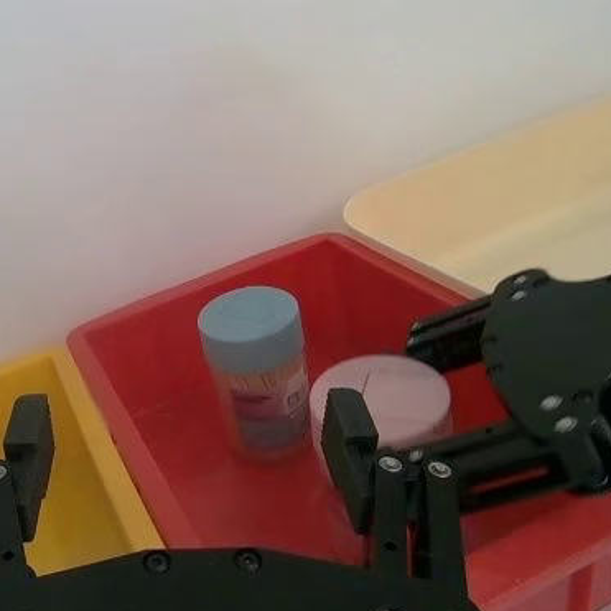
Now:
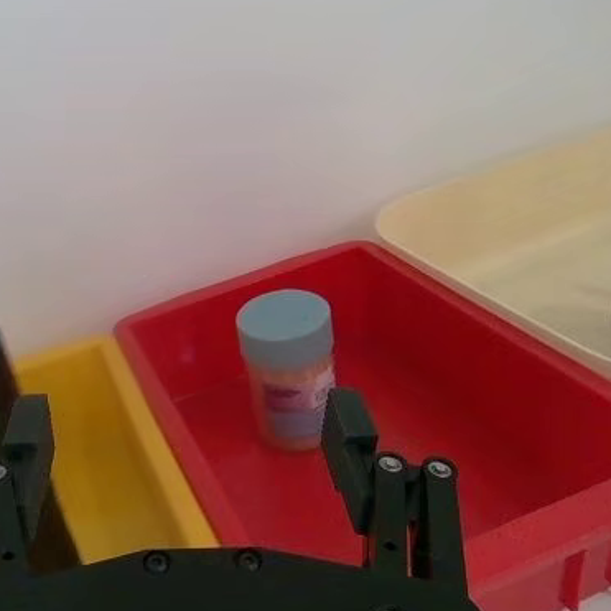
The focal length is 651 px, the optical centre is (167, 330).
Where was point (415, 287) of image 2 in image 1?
[391, 278]
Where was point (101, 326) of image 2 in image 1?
[53, 337]
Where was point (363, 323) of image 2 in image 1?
[337, 321]
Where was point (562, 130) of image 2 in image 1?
[535, 111]
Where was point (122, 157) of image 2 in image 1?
[69, 151]
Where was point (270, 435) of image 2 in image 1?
[242, 445]
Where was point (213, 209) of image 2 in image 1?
[171, 205]
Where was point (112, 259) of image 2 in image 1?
[65, 262]
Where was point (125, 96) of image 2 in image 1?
[69, 84]
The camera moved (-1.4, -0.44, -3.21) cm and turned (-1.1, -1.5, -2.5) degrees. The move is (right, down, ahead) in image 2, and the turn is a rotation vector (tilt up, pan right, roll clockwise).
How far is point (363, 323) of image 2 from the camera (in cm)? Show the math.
Same point in image 1: (337, 321)
Lens distortion: small
Corrected for the turn = (337, 321) rotated by (1.1, 1.5, 2.5) degrees = (356, 316)
Disparity in x = 356 − 363 = -7 px, too small to triangulate
Estimated depth ≈ 46.5 cm
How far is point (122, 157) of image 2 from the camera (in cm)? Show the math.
Same point in image 1: (69, 151)
Lens distortion: small
Corrected for the turn = (69, 151) rotated by (1.1, 1.5, 2.5) degrees = (94, 134)
Disparity in x = 94 − 122 = -28 px
Pixels from centre = 94 − 167 = -73 px
Depth = (focal length × move right − pixels from centre × move ahead) / disparity = (651 × (-1.4) − (-73) × (-3.21)) / (-28) = (-911.4 − 234.33) / (-28) = -1145.73 / (-28) = 40.9 cm
